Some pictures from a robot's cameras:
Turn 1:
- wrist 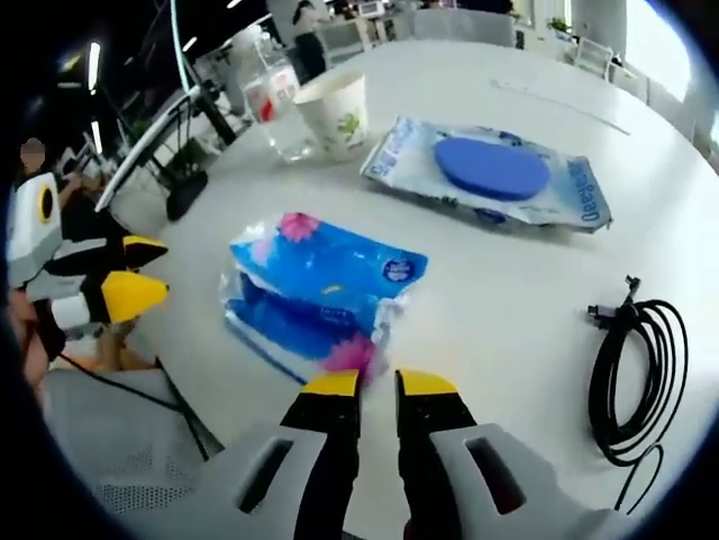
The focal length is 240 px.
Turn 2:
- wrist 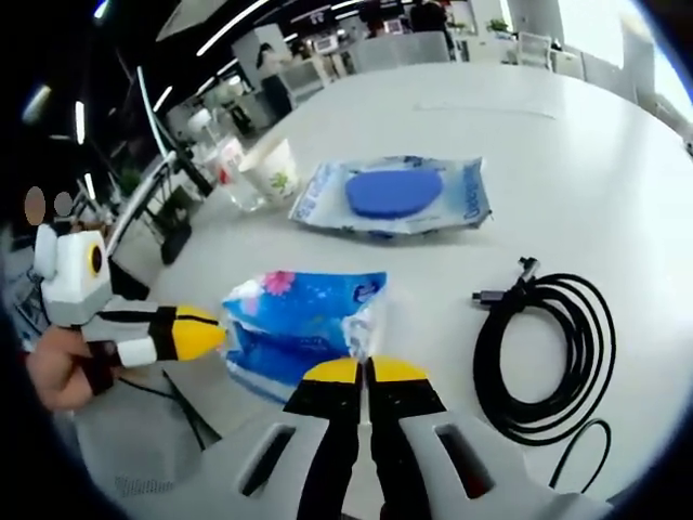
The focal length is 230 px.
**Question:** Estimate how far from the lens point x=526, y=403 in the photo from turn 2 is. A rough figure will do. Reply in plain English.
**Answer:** The camera sees point x=526, y=403 in the photo from turn 2 at a depth of 93 mm.

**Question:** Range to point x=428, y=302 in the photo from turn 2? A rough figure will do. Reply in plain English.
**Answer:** The range from the camera to point x=428, y=302 in the photo from turn 2 is 167 mm.

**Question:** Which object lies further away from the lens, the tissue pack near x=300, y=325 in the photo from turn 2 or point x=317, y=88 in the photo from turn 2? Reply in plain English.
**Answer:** When the tissue pack near x=300, y=325 in the photo from turn 2 and point x=317, y=88 in the photo from turn 2 are compared by camera distance, the farther is point x=317, y=88 in the photo from turn 2.

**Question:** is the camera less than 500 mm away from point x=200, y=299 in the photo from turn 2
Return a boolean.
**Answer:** True

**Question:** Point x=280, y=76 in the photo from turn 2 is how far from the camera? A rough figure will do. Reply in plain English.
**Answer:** Point x=280, y=76 in the photo from turn 2 is at a depth of 1887 mm.

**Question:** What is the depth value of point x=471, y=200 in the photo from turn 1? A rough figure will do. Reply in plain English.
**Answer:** In camera coordinates, point x=471, y=200 in the photo from turn 1 has a depth of 162 mm.

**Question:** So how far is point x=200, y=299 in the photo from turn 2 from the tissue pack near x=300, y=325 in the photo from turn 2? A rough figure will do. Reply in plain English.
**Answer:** distance from point x=200, y=299 in the photo from turn 2 to the tissue pack near x=300, y=325 in the photo from turn 2 is roughly 203 mm

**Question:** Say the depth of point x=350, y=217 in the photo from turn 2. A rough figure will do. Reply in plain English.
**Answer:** Point x=350, y=217 in the photo from turn 2 sits 239 mm from the camera.

